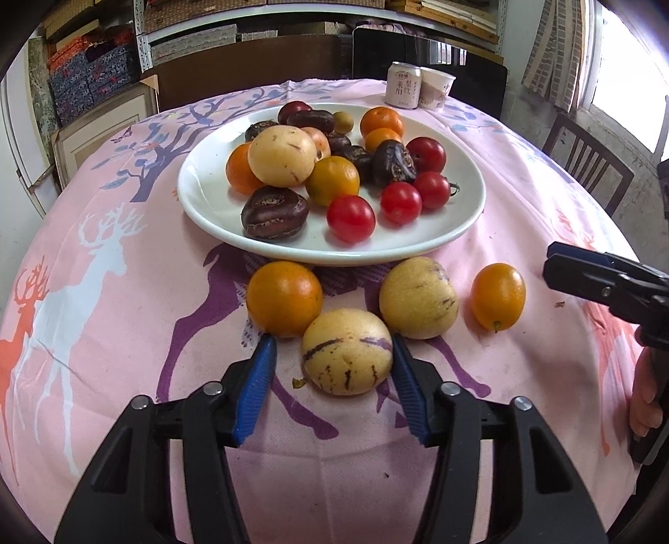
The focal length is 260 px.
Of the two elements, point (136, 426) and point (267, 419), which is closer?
point (136, 426)

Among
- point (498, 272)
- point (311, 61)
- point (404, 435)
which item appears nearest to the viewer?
point (404, 435)

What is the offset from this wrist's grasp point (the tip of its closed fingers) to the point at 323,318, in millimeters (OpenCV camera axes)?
(-3, -17, -22)

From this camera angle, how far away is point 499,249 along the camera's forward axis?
0.177 m

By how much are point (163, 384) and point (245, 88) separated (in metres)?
1.176

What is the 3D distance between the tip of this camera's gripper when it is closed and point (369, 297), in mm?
34

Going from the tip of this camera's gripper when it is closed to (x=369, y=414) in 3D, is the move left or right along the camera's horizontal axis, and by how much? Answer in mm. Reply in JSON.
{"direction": "right", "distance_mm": 18}

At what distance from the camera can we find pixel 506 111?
1.086m

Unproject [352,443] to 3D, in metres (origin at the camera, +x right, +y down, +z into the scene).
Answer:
(0.010, 0.075, 0.098)

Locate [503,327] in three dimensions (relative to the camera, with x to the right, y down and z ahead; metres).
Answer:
(0.095, 0.029, 0.117)

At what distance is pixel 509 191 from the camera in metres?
0.225

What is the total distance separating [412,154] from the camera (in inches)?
7.73

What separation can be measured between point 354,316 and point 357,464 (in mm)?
68

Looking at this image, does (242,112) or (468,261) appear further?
(242,112)

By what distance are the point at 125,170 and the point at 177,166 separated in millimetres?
114

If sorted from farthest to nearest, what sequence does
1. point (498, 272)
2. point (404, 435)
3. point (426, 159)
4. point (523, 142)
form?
point (523, 142)
point (426, 159)
point (498, 272)
point (404, 435)

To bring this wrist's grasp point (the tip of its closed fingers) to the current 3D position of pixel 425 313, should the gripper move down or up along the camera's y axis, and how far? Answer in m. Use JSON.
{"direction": "up", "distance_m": 0.018}

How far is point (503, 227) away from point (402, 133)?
138 millimetres

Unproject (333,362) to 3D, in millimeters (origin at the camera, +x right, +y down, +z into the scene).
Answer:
(1, 34, 96)

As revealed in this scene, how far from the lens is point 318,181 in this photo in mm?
158

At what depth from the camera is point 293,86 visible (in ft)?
1.478

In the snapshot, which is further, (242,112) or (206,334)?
(242,112)

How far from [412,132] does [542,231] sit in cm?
17.5

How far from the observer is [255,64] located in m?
0.785

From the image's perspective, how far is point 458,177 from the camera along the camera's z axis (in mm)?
195

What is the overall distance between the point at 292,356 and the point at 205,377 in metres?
0.048

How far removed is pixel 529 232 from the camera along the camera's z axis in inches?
7.26
